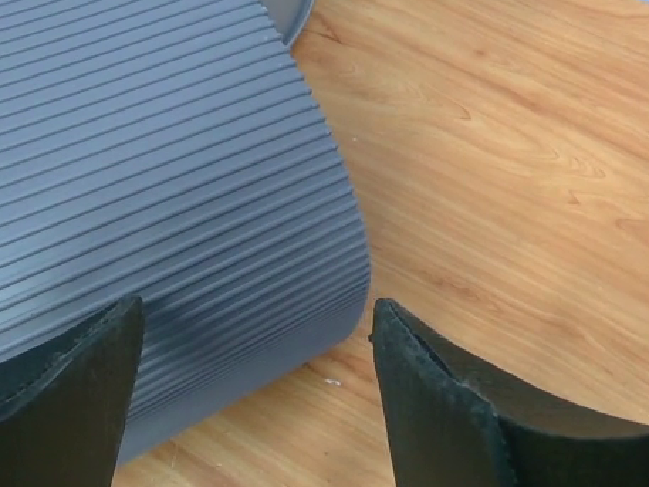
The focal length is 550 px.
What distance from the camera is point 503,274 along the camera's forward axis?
356 millimetres

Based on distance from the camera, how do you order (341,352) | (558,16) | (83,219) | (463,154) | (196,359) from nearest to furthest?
(83,219)
(196,359)
(341,352)
(463,154)
(558,16)

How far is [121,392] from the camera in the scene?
0.410 ft

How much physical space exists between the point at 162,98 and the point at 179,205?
0.110 ft

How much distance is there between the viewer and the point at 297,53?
1.317 feet

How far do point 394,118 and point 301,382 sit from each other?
0.620ft

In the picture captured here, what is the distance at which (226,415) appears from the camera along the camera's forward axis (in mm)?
328

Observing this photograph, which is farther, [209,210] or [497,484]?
[209,210]

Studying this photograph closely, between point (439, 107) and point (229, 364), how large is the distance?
268mm

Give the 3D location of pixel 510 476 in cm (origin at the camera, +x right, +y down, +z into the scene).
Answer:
(2.1, 2.6, 6.4)

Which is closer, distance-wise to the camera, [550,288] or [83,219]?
[83,219]

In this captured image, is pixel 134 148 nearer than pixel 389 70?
Yes

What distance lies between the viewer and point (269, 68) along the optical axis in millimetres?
168

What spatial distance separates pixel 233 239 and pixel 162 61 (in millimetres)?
59

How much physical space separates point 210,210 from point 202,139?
0.82 inches

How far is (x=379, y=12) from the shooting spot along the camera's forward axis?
41.3 centimetres

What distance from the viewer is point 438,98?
39.2 centimetres

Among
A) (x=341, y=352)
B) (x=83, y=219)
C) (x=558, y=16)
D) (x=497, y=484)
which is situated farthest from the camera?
(x=558, y=16)

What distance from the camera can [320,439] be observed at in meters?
0.33

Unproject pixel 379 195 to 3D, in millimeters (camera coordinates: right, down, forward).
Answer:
(36, -32, 371)

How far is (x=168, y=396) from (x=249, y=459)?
160mm

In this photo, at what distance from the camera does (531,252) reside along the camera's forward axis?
0.36 meters

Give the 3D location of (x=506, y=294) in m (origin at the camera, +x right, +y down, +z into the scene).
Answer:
(0.112, 0.032, 0.353)
